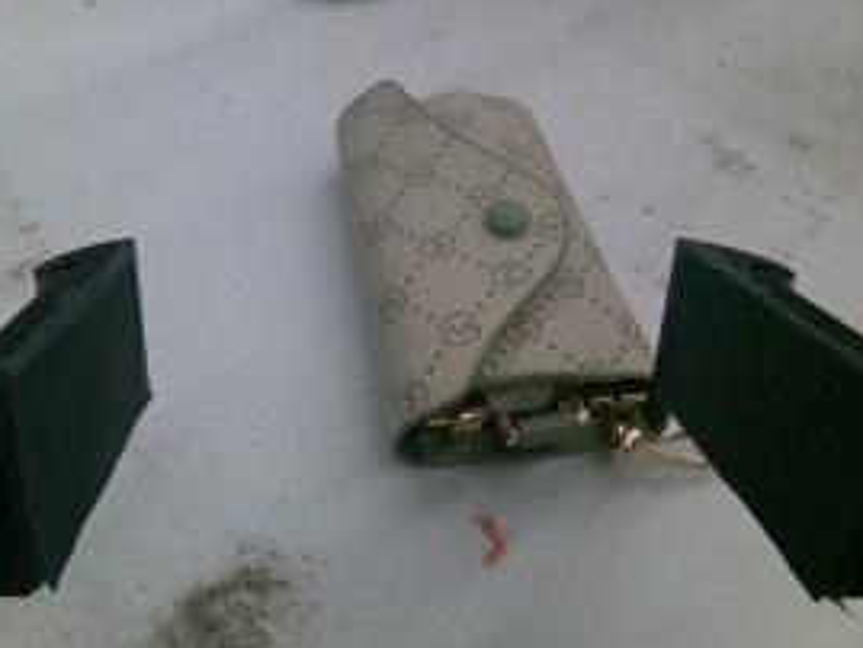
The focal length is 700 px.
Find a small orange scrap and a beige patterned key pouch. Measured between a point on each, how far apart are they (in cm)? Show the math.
Small orange scrap: at (498, 537), depth ~ 14.0 cm
Beige patterned key pouch: at (511, 344), depth ~ 14.4 cm
Difference in the image plane ~ 3.9 cm
Depth difference = 14.4 - 14.0 = 0.4 cm
Distance = sqrt(difference in the image plane**2 + depth difference**2) = sqrt(3.9**2 + 0.4**2) = 3.9 cm
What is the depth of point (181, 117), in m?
0.242
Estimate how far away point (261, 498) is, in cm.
14.5
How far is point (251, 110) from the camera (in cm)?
24.6
